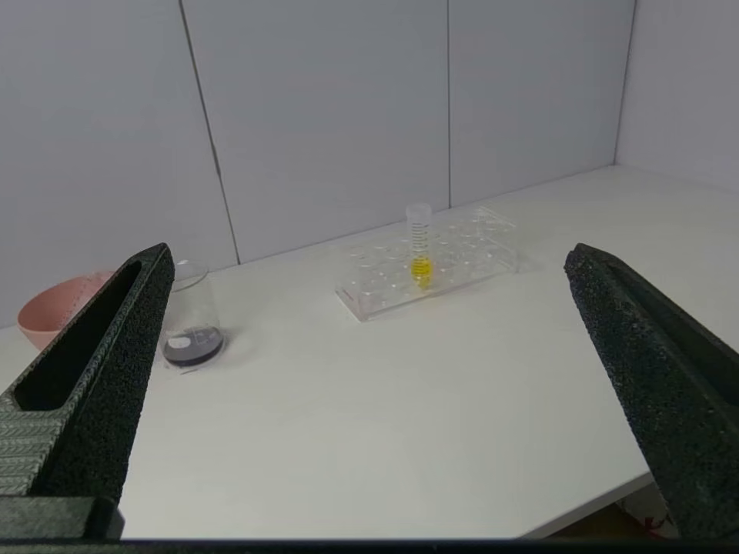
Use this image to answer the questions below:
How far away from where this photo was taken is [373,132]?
79.7cm

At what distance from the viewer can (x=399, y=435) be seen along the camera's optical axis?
0.461m

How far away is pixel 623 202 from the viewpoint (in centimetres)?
85.7

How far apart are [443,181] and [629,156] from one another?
0.411m

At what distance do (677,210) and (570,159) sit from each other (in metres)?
0.238

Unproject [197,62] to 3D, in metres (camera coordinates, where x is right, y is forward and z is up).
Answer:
(-0.230, 0.642, 0.286)

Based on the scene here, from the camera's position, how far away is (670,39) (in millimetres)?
886

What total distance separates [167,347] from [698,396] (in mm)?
569

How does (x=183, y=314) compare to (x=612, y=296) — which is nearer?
(x=612, y=296)

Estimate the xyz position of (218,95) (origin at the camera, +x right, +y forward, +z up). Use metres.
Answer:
(-0.210, 0.672, 0.253)

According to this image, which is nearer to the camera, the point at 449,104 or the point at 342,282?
the point at 342,282

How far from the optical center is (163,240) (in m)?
0.729

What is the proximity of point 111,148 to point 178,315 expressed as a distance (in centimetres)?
27.3

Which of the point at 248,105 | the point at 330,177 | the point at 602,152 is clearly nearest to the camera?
the point at 248,105

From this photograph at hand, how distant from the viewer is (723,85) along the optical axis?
0.835m

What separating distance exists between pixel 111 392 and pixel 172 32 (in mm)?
660

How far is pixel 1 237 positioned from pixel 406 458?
60.1 cm

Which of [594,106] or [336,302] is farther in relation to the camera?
[594,106]

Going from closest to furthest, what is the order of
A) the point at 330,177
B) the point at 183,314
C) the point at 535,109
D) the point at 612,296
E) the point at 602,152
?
the point at 612,296, the point at 183,314, the point at 330,177, the point at 535,109, the point at 602,152

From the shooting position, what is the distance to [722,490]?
76 millimetres

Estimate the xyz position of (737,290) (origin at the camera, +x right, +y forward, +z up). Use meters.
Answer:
(0.437, 0.621, -0.016)

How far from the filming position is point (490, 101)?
33.90 inches

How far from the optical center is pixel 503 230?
2.626 ft
